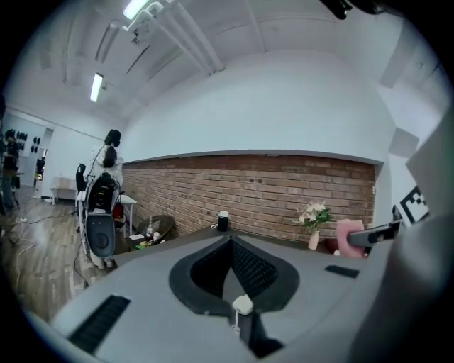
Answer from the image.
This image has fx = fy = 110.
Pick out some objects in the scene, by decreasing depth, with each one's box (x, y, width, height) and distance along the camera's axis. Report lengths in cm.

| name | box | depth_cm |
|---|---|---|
| clear bottle | [145, 216, 8, 24] | 102.6 |
| pink flower vase | [309, 230, 10, 20] | 55.0 |
| white flower bouquet | [296, 202, 37, 29] | 53.3 |

